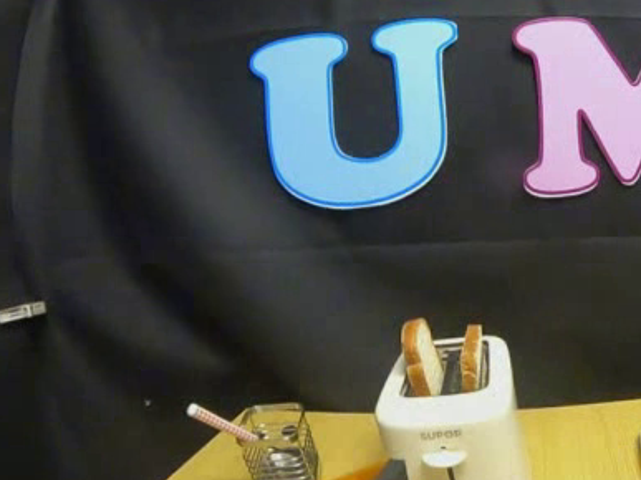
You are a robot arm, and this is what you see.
* **measured depth of the surface at (166,103):** 0.81 m.
* **measured depth of the surface at (433,96):** 0.71 m.
* **measured depth of the white toaster @ (454,447):** 0.40 m.
* **measured depth of the surface at (534,429):** 0.58 m.
